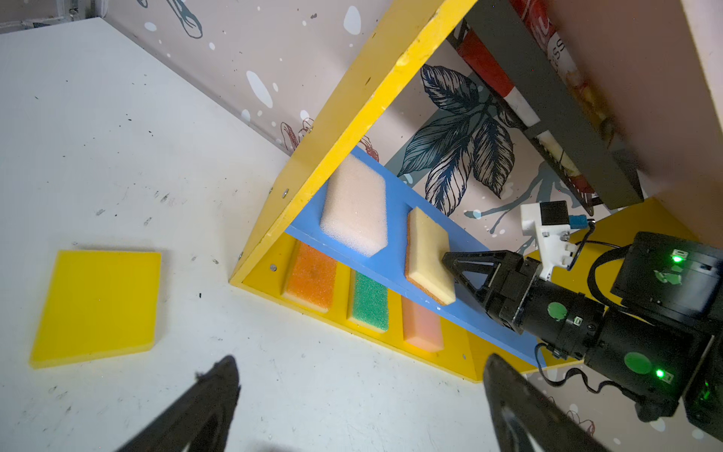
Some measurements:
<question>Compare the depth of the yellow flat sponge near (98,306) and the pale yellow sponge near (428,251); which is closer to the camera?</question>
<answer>The yellow flat sponge</answer>
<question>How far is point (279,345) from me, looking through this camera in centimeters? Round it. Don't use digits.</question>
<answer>Thirty-two centimetres</answer>
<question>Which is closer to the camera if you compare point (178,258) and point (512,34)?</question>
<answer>Point (512,34)</answer>
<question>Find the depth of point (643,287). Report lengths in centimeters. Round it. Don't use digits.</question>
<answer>Twenty-one centimetres</answer>
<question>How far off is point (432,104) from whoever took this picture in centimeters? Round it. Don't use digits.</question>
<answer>Forty-seven centimetres</answer>
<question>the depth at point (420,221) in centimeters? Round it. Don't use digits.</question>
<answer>Thirty-six centimetres</answer>
